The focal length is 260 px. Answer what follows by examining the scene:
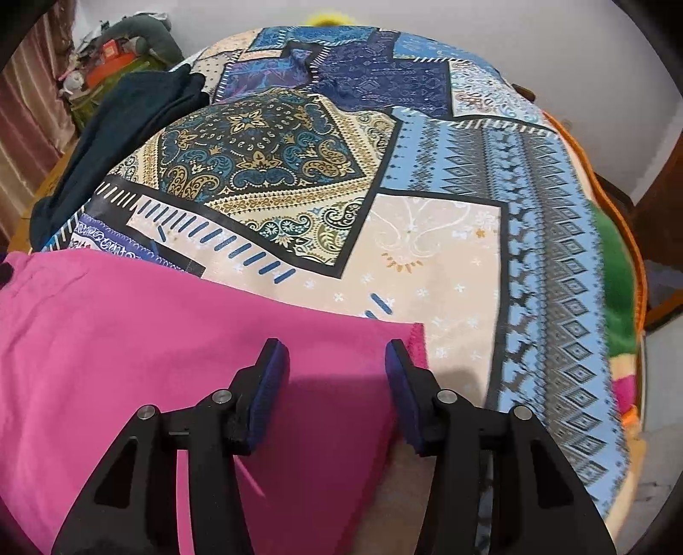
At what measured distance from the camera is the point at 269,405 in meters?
0.083

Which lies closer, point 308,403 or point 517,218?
point 308,403

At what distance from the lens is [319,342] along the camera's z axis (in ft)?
0.373

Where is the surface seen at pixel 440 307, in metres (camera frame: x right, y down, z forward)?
(0.055, 0.012, 0.127)

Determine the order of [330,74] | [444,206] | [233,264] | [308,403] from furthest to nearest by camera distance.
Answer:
[330,74] → [444,206] → [233,264] → [308,403]

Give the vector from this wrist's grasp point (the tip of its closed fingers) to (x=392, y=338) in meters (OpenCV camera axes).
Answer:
(0.026, -0.011, -0.013)

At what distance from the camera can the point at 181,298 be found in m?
0.115

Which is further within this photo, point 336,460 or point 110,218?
point 110,218

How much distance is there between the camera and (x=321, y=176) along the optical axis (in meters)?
0.185

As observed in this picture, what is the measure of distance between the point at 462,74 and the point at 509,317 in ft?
1.061

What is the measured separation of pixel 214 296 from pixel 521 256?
0.566 ft

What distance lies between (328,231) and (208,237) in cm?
7.4

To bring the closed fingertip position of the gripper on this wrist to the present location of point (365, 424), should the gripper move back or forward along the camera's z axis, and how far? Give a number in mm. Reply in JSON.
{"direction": "back", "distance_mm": 33}

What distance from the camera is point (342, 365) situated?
0.355 feet

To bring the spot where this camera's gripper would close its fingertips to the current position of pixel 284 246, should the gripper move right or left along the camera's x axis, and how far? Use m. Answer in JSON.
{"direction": "left", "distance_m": 0.031}

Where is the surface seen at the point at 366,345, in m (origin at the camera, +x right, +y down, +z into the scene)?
(0.015, 0.027, 0.114)

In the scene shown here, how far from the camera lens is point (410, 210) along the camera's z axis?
0.548 feet

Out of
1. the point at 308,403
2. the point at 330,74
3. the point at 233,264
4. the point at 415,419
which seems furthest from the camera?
the point at 330,74

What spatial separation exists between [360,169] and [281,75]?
1.020 ft

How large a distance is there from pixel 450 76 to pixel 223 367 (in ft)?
1.268

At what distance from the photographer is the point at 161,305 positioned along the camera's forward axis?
0.366ft

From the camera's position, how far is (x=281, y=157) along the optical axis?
0.177 meters

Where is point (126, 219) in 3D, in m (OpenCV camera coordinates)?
(-0.151, -0.046, 0.144)

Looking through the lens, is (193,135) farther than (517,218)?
Yes

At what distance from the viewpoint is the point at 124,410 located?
0.279 feet

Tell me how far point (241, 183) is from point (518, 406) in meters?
0.186

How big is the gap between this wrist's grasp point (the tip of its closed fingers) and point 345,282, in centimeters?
4.1
